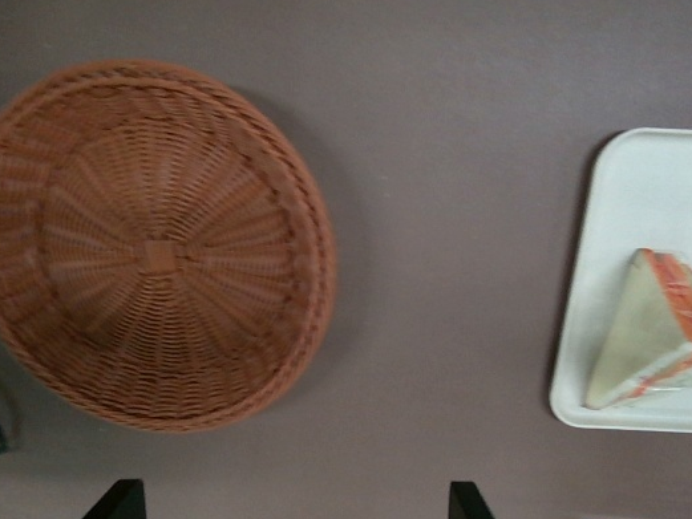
side offset from the fingertips to the basket seen at (148, 238): left by 148 mm
TCP approach offset of the basket seen at (148, 238): 288 mm
up-down alignment to the basket seen at (148, 238), tool frame: up by 76 mm
